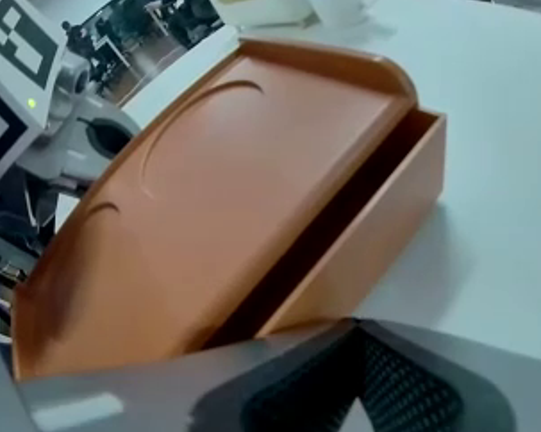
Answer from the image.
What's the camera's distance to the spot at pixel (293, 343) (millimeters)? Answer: Around 90 mm.
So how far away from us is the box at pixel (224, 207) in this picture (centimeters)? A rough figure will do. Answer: Somewhere near 11 cm.
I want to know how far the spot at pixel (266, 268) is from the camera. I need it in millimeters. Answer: It's about 89 mm away.
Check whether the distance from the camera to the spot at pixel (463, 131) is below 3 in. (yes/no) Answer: No.
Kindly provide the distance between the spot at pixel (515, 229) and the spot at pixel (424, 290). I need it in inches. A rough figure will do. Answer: Estimated: 2 in.
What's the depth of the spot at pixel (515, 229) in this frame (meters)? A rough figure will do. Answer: 0.10 m from the camera.
